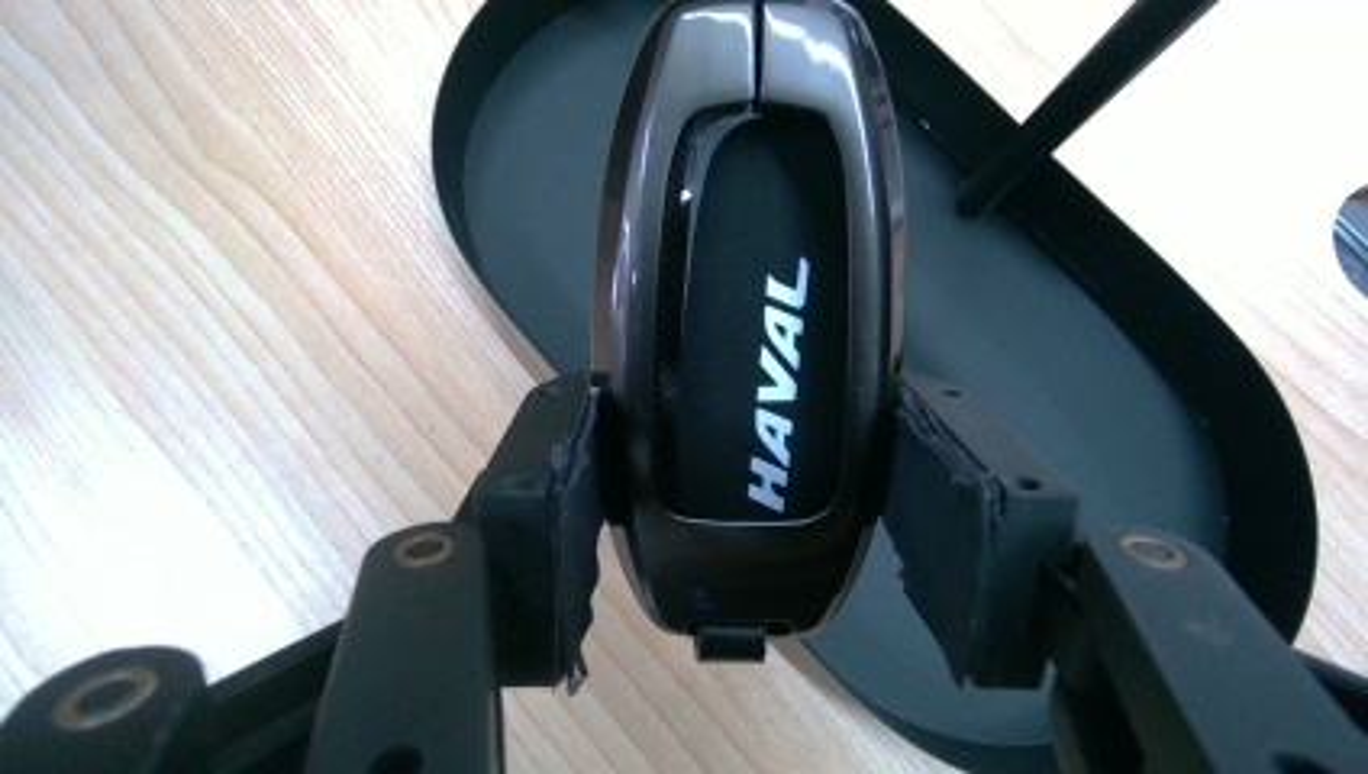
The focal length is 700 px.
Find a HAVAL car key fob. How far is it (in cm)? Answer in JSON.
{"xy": [746, 304], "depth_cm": 8.9}
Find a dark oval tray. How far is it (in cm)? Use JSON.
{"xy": [1063, 324], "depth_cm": 23.1}
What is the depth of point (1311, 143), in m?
0.247
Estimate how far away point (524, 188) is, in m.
0.238
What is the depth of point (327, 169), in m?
0.238
